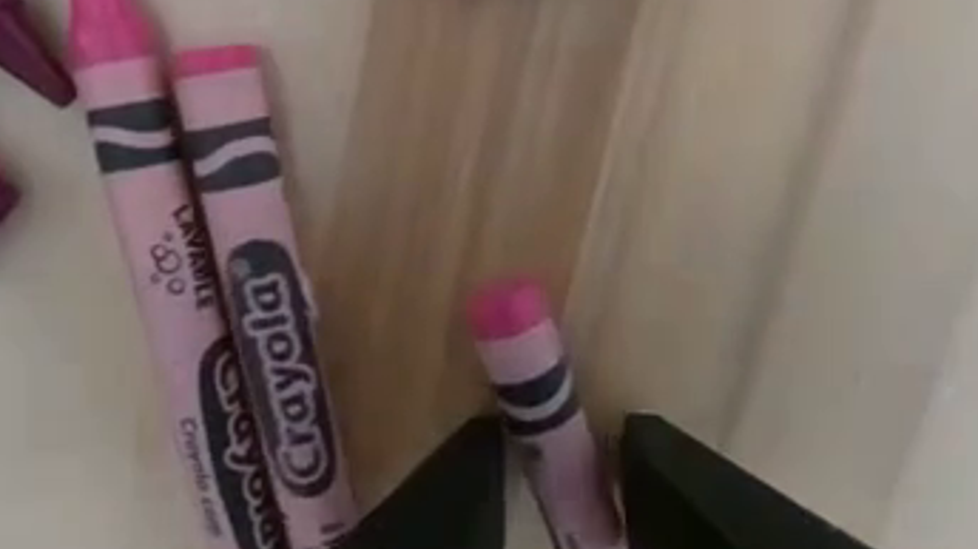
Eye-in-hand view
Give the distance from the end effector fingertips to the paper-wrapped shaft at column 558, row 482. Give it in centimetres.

0.6 cm.

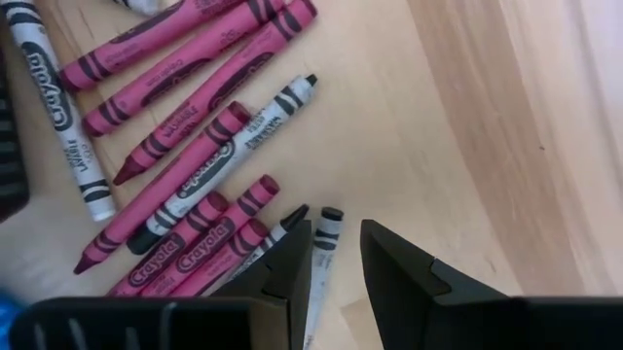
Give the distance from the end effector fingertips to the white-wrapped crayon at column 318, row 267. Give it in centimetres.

2.0 cm.

